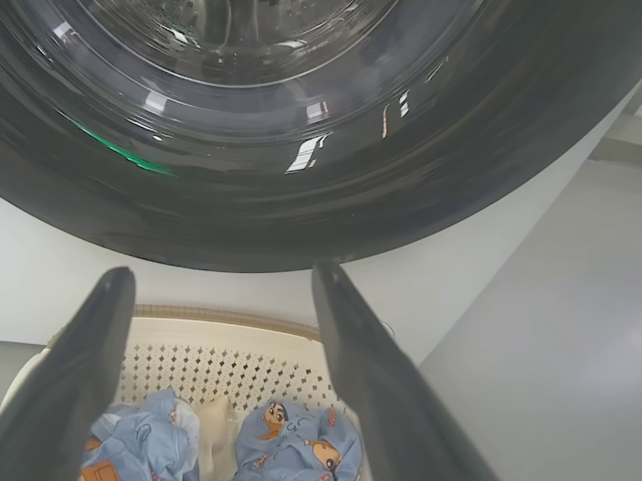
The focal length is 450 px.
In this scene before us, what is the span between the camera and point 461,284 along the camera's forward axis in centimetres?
46.6

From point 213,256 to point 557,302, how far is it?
2.289 ft

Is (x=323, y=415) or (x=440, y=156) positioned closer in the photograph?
(x=440, y=156)

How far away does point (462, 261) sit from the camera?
0.443 metres

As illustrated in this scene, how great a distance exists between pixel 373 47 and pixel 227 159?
0.416ft

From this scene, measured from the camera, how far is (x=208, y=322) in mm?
416

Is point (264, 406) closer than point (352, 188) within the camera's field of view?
No

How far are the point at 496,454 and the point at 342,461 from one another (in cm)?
27.3

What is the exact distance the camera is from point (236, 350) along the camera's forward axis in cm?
44.3

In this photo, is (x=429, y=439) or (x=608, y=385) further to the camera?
(x=608, y=385)

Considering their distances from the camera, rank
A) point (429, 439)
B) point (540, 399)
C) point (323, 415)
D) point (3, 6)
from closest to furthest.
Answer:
point (429, 439) < point (3, 6) < point (323, 415) < point (540, 399)

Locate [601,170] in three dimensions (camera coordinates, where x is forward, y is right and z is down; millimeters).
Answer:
(1352, 749, -192)

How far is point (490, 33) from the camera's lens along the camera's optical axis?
27.6 centimetres

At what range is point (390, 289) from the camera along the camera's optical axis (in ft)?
1.498

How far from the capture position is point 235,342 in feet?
1.431

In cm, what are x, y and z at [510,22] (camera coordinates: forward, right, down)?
(27.1, 10.6, -12.4)

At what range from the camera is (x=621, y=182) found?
1.319 metres

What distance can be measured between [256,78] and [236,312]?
8.89 inches

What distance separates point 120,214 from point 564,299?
0.787 m

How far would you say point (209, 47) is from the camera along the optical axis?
310 mm

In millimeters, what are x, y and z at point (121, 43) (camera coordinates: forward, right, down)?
(286, -135, -136)

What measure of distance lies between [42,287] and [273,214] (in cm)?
24.3

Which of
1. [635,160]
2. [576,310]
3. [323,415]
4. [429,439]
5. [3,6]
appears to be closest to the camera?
[429,439]
